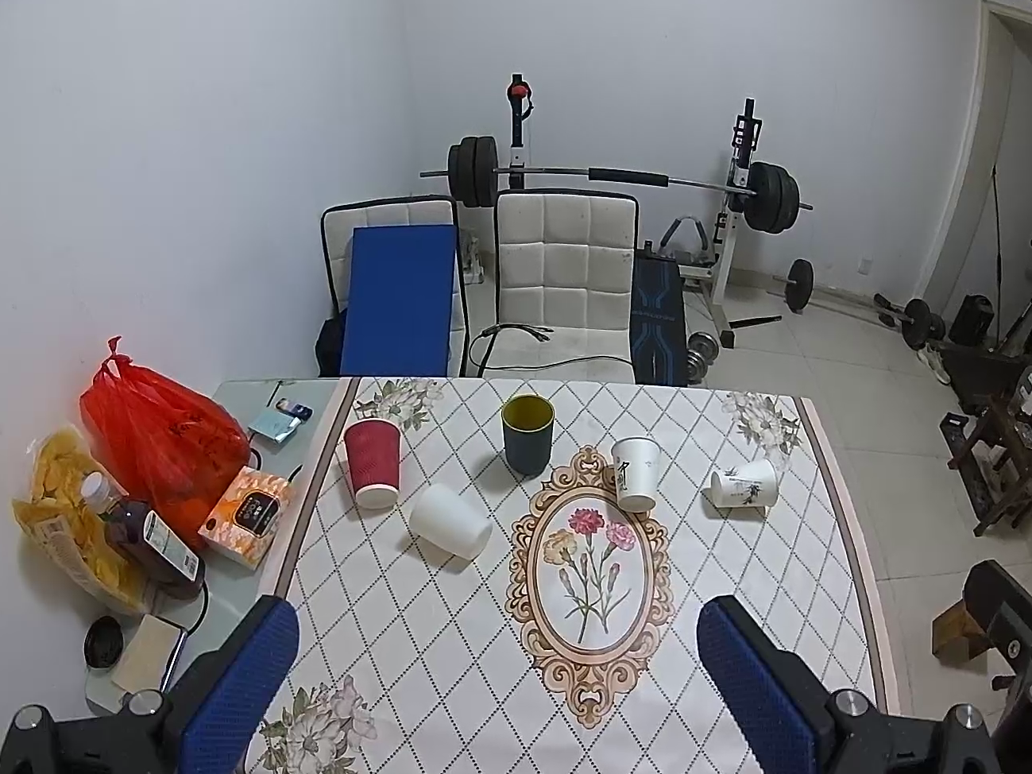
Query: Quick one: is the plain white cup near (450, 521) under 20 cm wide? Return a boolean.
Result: True
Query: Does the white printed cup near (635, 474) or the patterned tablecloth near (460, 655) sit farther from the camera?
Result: white printed cup
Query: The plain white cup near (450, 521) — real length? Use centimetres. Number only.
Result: 10.9
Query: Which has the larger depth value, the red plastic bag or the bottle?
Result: red plastic bag
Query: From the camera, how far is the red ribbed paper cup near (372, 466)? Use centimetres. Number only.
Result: 66.7
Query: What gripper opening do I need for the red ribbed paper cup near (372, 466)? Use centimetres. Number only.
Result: 7.9
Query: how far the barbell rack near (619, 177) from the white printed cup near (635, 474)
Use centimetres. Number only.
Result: 164.0
